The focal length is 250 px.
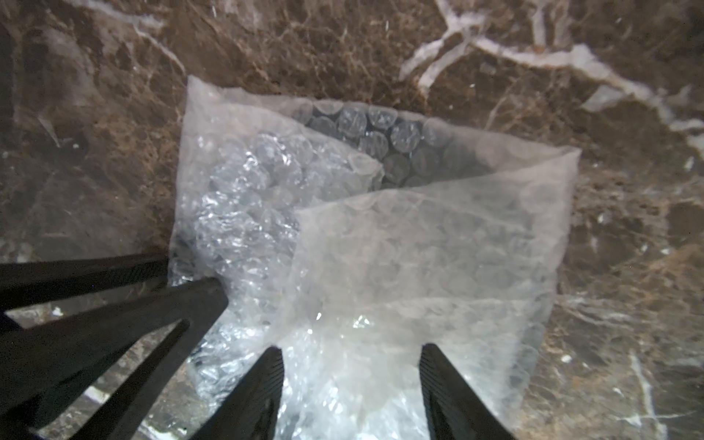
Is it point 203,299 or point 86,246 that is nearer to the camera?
point 203,299

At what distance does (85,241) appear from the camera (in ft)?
0.41

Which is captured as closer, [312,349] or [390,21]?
[390,21]

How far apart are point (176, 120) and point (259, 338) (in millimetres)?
99

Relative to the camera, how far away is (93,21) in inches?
4.10

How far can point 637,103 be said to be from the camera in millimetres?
92

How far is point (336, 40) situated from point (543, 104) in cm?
8.4

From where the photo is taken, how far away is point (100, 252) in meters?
0.13

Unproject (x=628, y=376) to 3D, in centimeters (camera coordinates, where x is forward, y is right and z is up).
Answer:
(11.4, 12.9, -6.8)

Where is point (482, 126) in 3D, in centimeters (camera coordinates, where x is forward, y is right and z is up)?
(9.8, 5.3, 3.4)

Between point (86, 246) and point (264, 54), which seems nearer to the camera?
point (264, 54)

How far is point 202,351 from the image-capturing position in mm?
118

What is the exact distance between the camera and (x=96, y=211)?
122 millimetres

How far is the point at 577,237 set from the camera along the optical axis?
0.10 metres

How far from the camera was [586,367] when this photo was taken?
11.5cm

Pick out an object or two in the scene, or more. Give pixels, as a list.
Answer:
- bubble wrap bag [396,159]

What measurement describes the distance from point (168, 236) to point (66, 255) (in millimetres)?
61

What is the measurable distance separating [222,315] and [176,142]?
0.248ft
